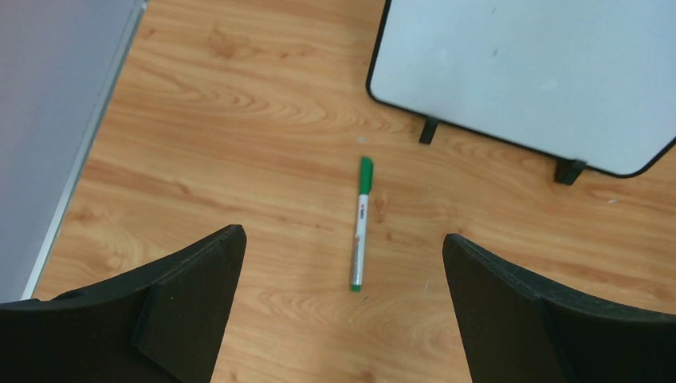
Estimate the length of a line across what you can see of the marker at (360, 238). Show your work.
Physical span ~ 14.1 cm
Edges: (356, 291), (367, 157)
Span in the image = sqrt((367 - 356)**2 + (291 - 157)**2) = 134 px
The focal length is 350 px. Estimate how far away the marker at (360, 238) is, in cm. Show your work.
Depth = focal length * physical span / span in the image = 350 * 14.1 / 134 = 36.8 cm
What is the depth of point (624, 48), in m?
0.281
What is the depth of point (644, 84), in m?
0.293
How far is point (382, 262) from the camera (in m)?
0.361
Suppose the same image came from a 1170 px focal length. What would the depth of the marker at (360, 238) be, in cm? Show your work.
Depth = focal length * physical span / span in the image = 1170 * 14.1 / 134 = 123.1 cm
